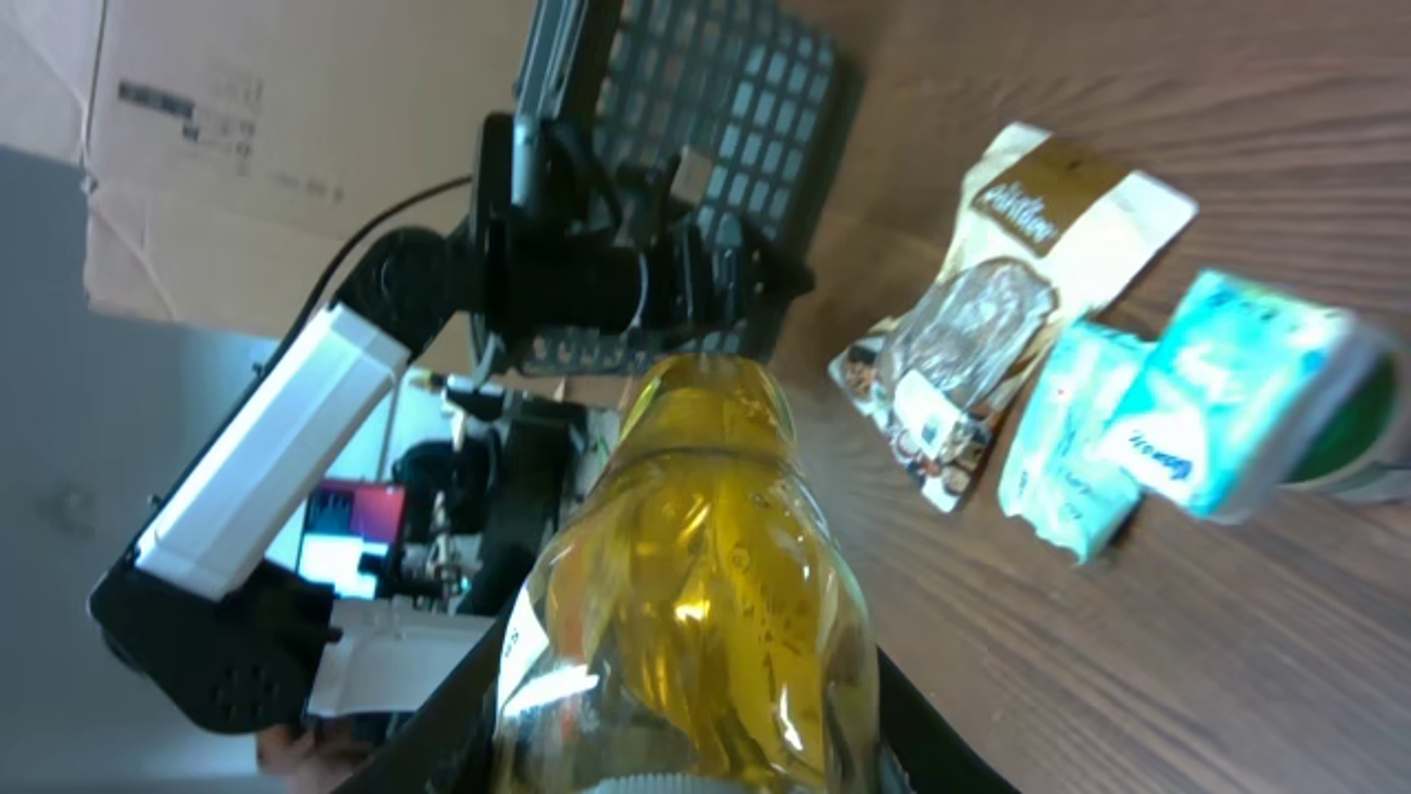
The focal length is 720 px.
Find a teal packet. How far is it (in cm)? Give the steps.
Pixel: (1070, 492)
Endpoints: (1049, 540), (1126, 336)
Span in pixels = sqrt((1126 - 1049)**2 + (540 - 336)**2) = 218 px
Physical span ~ 11.3 cm
Distance = focal length * physical span / span in pixels = 720 * 11.3 / 218 = 37.3 cm
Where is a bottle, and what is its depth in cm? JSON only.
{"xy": [688, 660], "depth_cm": 7.6}
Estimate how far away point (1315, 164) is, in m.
0.320
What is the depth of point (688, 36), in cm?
57.6
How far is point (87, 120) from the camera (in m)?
0.744
